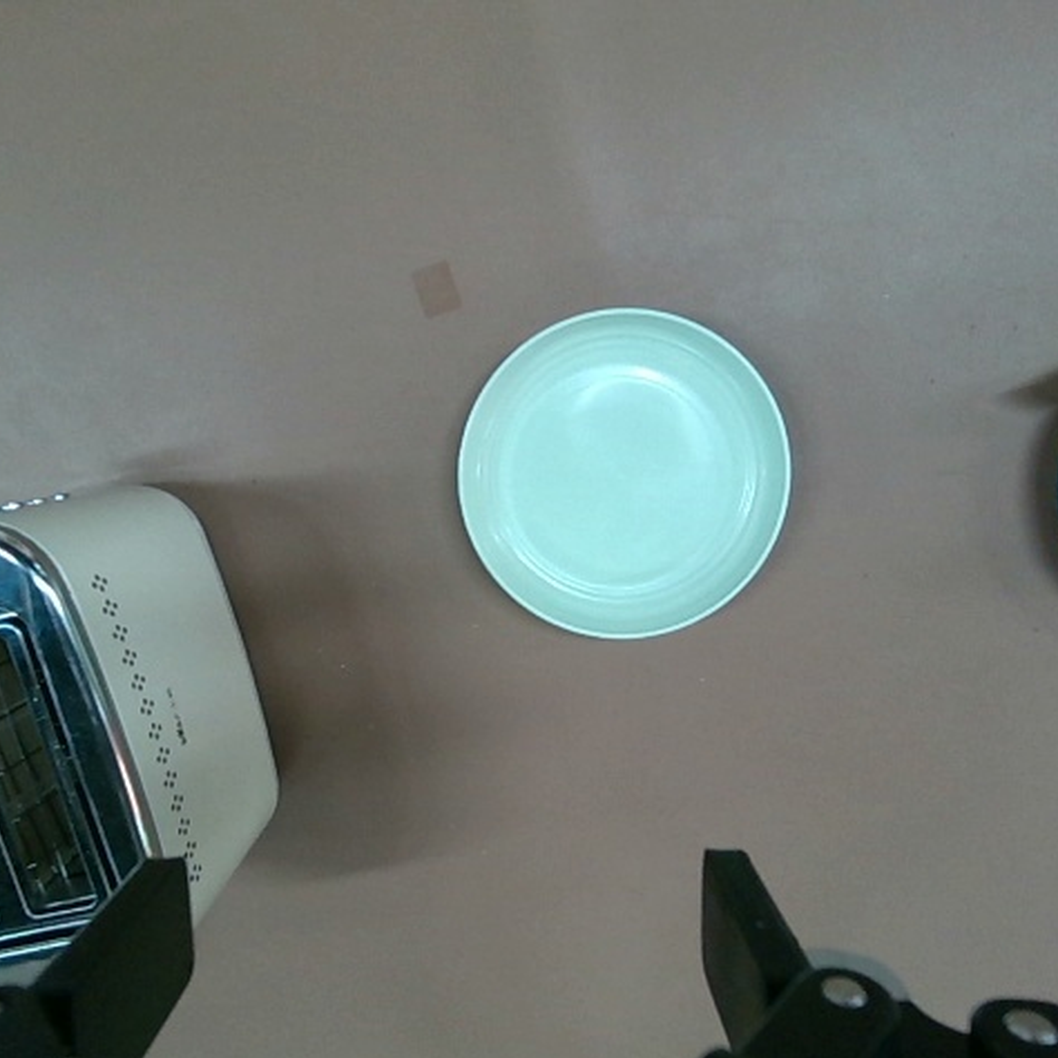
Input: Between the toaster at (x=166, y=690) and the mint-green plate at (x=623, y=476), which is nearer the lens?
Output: toaster
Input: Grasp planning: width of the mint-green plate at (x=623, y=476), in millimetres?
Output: 201
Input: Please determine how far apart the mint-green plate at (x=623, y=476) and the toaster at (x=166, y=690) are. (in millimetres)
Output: 290
